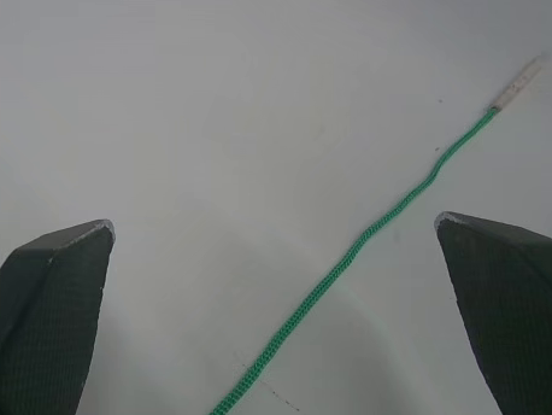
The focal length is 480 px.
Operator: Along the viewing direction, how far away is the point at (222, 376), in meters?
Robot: around 0.133 m
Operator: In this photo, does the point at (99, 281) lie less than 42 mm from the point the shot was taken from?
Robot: no
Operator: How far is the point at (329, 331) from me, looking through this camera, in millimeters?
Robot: around 143 mm
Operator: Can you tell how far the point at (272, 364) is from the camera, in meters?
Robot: around 0.137 m
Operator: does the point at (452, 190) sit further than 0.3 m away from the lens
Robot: no
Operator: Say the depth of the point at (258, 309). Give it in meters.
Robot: around 0.146 m
